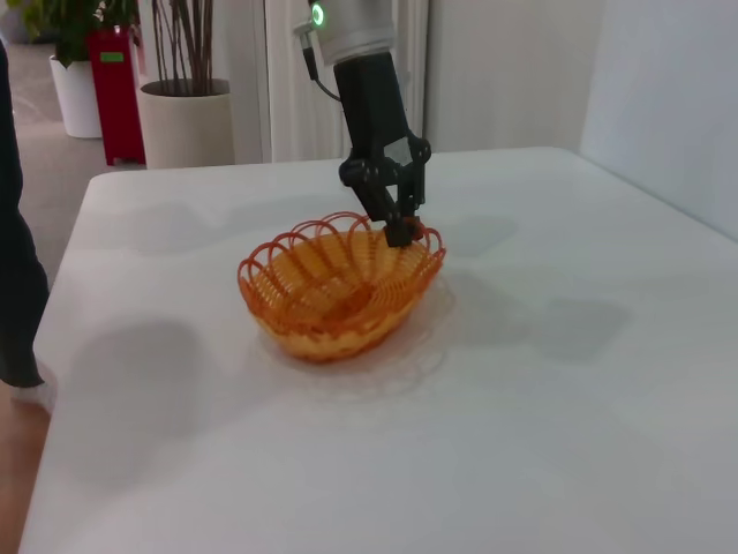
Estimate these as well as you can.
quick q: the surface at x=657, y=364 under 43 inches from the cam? yes
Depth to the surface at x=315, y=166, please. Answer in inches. 33.6
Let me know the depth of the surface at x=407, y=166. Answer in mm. 508
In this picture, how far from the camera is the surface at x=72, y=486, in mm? 352
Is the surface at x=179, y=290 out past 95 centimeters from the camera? no
